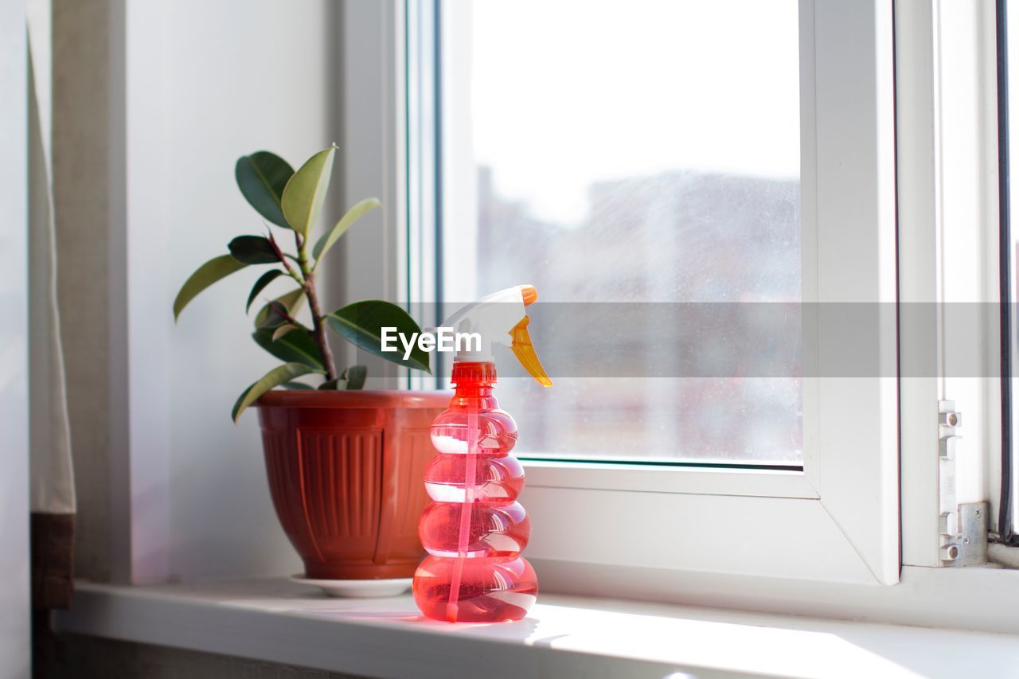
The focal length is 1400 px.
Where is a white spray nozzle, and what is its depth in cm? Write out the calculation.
Location: (499, 327)
Edge pixels: (464, 306), (552, 380)
Apparent span = sqrt((552 - 464)**2 + (380 - 306)**2) = 115 px
Actual span ~ 8.2 cm
Depth = focal length * actual span / apparent span = 1400 * 8.2 / 115 = 99.8 cm
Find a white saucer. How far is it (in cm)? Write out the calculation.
Location: (357, 587)
Edge pixels: (290, 581), (408, 587)
Apparent span = sqrt((408 - 290)**2 + (587 - 581)**2) = 118 px
Actual span ~ 8.9 cm
Depth = focal length * actual span / apparent span = 1400 * 8.9 / 118 = 105.6 cm
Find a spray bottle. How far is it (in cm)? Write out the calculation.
Location: (478, 478)
Edge pixels: (469, 619), (493, 294)
Apparent span = sqrt((493 - 469)**2 + (619 - 294)**2) = 326 px
Actual span ~ 22.5 cm
Depth = focal length * actual span / apparent span = 1400 * 22.5 / 326 = 96.6 cm
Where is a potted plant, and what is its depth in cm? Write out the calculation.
Location: (332, 421)
Edge pixels: (265, 152), (375, 577)
Apparent span = sqrt((375 - 265)**2 + (577 - 152)**2) = 439 px
Actual span ~ 33.0 cm
Depth = focal length * actual span / apparent span = 1400 * 33.0 / 439 = 105.2 cm
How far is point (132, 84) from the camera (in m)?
1.126
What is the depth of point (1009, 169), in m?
0.958
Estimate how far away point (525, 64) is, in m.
1.177
